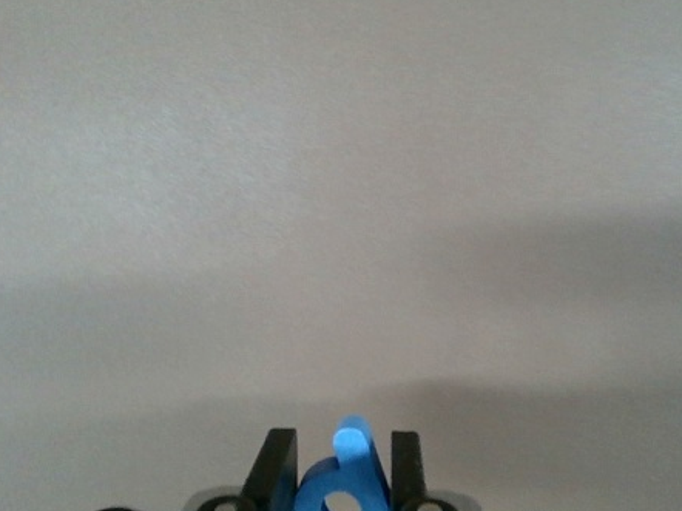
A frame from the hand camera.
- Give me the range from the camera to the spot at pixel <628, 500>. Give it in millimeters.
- About 211 mm from the camera.
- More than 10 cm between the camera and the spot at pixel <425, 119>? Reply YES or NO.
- YES.
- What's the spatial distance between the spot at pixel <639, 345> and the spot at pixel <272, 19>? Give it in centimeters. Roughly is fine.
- roughly 18 cm
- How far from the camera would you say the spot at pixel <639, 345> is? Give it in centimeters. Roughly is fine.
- It's 21 cm away.
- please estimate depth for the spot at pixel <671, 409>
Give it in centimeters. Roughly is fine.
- Close to 21 cm.
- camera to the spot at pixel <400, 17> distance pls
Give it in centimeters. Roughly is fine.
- Looks like 21 cm.
